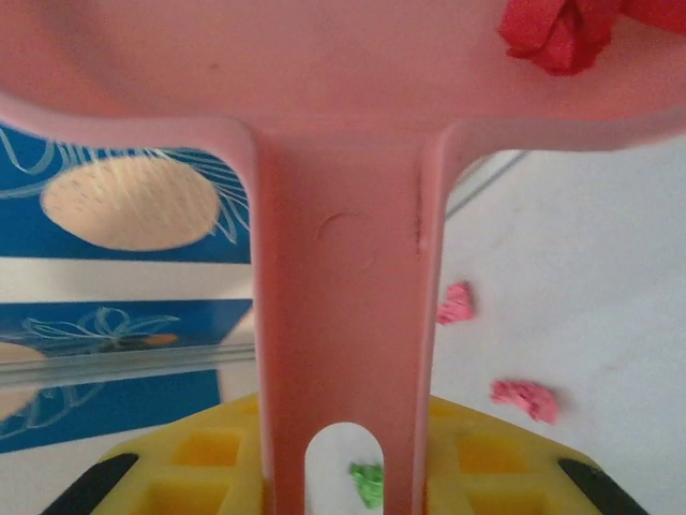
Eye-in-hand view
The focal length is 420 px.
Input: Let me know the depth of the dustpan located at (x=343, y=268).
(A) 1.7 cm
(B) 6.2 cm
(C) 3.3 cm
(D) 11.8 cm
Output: (B)
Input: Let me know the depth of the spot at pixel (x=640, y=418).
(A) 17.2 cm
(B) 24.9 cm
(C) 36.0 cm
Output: (C)
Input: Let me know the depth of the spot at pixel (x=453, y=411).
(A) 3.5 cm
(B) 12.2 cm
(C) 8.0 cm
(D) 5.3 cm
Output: (C)
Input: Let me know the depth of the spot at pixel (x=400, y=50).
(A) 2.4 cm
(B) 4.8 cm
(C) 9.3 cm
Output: (C)
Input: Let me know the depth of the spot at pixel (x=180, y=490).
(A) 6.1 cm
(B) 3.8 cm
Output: (A)
